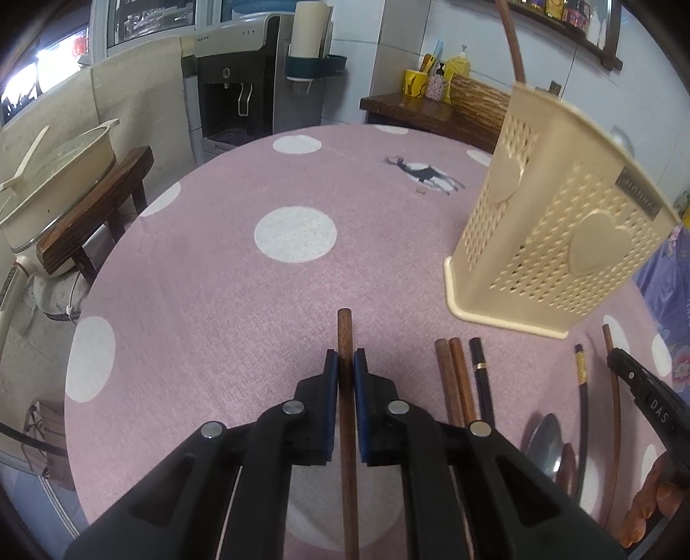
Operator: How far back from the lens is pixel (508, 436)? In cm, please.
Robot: 13 centimetres
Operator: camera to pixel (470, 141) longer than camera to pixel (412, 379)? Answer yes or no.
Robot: yes
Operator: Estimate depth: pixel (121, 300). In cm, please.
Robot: 15 centimetres
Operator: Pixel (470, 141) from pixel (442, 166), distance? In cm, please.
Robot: 34 centimetres
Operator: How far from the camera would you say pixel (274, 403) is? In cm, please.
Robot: 13 centimetres
